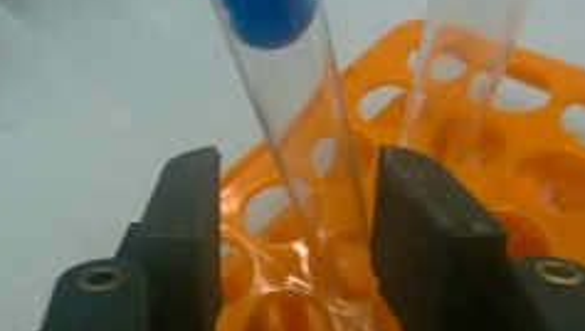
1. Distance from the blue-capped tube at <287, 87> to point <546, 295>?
Best guess: 1.7 in.
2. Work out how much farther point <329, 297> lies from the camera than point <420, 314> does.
Approximately 1.4 in.
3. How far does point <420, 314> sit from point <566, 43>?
Approximately 7.5 in.
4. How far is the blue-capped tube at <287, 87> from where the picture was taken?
The depth is 3.1 in.
